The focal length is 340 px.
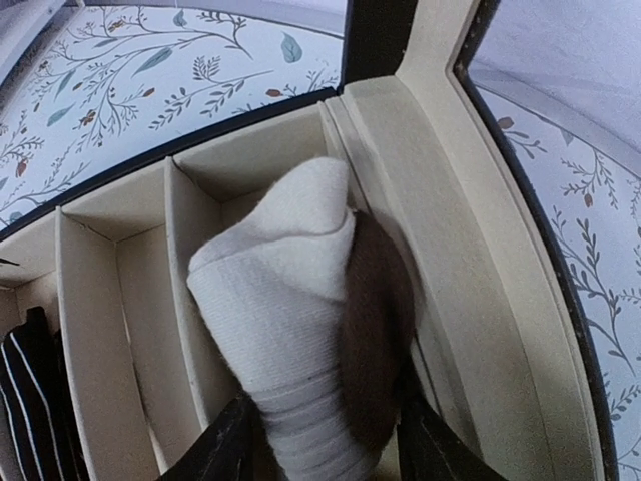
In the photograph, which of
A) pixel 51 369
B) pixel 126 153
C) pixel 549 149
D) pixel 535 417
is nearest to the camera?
pixel 535 417

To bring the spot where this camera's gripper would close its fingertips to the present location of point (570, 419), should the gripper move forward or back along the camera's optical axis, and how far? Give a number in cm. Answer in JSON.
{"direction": "back", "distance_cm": 3.1}

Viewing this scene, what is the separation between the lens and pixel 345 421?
3.28 inches

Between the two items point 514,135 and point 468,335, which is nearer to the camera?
point 468,335

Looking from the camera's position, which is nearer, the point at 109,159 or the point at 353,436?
the point at 353,436

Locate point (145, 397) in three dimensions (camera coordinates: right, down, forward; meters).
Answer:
(-0.080, 0.072, 0.129)

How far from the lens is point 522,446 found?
7.2cm

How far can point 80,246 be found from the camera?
0.12 metres

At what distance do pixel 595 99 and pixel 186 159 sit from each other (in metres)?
0.23

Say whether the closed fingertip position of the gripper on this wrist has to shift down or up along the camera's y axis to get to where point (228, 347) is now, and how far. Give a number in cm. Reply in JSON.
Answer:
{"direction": "up", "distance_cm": 2.3}

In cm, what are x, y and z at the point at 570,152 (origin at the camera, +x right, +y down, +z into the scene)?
(13.7, -4.7, 15.0)

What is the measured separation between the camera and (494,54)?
172mm

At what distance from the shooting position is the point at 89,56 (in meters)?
0.21

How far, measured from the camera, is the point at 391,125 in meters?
0.10

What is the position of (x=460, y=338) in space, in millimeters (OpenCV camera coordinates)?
(37, 26, 83)

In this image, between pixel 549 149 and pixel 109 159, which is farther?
pixel 109 159

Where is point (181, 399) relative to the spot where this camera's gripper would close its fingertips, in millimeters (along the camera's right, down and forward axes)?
(-62, 18, 35)

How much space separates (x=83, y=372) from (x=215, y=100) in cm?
15.5

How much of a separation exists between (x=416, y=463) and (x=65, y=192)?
0.16 metres

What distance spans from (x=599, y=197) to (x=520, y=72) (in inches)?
3.47

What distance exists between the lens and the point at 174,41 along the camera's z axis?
0.20 metres

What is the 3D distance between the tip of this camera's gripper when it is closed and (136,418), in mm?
88

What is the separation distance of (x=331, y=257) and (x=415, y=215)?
0.090ft

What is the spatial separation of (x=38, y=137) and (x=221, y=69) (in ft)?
0.53

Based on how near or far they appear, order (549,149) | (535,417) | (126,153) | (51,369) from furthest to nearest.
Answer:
(126,153) → (549,149) → (51,369) → (535,417)

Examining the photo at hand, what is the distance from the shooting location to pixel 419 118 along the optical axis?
4.06 inches

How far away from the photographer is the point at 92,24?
23.2cm
